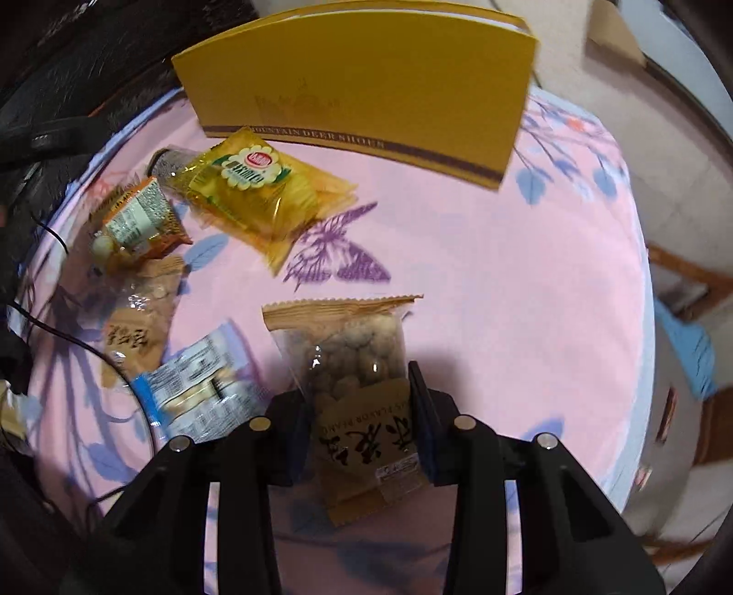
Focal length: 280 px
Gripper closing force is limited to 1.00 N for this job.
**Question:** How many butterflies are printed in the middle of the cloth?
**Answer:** One butterfly.

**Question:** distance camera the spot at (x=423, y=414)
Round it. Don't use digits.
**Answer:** eight centimetres

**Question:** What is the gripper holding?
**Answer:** It has a partly clear, brown snack packet with round, pale pieces inside between its jaws.

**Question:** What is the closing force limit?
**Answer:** 1.00 N

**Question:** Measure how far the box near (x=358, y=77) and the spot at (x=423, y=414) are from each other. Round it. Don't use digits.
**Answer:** nineteen centimetres

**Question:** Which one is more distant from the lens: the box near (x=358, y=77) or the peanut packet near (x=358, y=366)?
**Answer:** the box

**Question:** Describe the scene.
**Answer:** A table with a pink cloth printed with blue leaves and a purple butterfly holds several small snack packets, mostly on the left. A mustard-yellow box stands at the far edge, and black gripper jaws reach in from the bottom. Tiled floor and some wooden furniture are visible to the right.

